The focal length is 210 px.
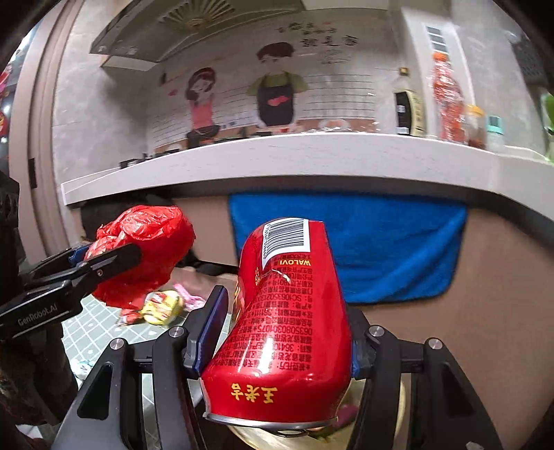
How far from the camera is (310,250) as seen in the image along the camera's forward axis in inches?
3.95

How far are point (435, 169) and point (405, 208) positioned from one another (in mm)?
66

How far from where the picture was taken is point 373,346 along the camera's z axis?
0.07 metres

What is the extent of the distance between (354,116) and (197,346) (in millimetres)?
854

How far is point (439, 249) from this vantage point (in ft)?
0.77

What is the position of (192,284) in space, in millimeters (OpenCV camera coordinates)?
(-186, 111, 442)

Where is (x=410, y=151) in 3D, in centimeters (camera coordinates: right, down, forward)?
(15.8, -9.7, 19.9)

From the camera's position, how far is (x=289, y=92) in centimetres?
72.3

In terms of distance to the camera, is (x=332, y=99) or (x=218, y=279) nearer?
(x=218, y=279)

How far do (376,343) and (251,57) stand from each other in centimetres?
105.1

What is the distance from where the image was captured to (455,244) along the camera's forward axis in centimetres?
22.4

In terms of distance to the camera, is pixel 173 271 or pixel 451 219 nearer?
pixel 451 219

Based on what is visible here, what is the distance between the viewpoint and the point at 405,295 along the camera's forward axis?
27.6cm

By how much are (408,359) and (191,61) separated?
129.5 centimetres

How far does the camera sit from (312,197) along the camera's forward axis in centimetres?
27.8

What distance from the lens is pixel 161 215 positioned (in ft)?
0.46

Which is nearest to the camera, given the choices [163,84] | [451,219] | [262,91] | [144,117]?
[451,219]
